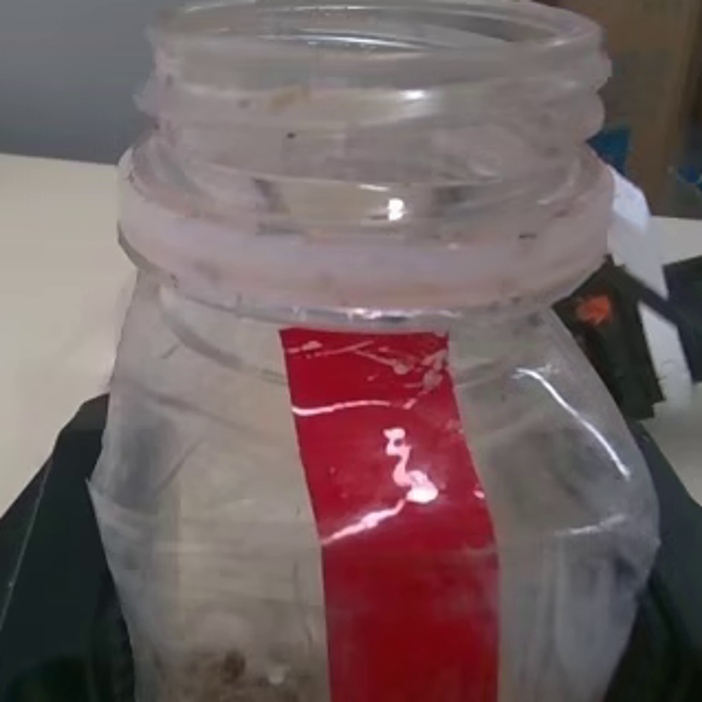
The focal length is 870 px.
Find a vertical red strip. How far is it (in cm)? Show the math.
Pixel: (390, 472)
Edge pixels: (326, 597), (496, 578)
Size in pixels = sqrt((496 - 326)^2 + (597 - 578)^2) = 171 px
Actual size ≈ 1.1 cm
Depth = focal length * actual size / size in pixels = 870 * 1.1 / 171 = 5.6 cm
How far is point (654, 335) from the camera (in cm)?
28.2
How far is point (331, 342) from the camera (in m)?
0.06
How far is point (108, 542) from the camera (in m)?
0.07
